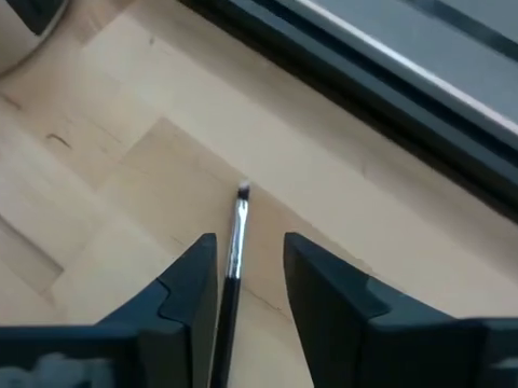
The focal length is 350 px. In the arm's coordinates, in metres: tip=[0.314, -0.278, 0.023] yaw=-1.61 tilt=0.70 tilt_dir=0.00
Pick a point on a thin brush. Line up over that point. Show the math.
Thin brush: pixel (232, 269)
Going straight down, the gripper lands at: (253, 263)
Error right in the picture ≈ -0.008 m
Error up in the picture ≈ -0.002 m
Picture right, in the arm's axes = (cos(yaw), sin(yaw)) = (cos(-1.61), sin(-1.61)) = (-0.039, -0.999)
Picture up, in the arm's axes = (-sin(yaw), cos(yaw)) = (0.999, -0.039)
Move = error right × picture right + error up × picture up = -0.008 × (-0.039, -0.999) + (-0.002) × (0.999, -0.039) = (-0.002, 0.008) m
Target = tip + move = (0.314, -0.278) + (-0.002, 0.008) = (0.312, -0.270) m
Distance to move = √((-0.002)² + 0.008²) = 0.008 m
Lined up before moving (within 0.02 m)? 0.008 < 0.02, so yes
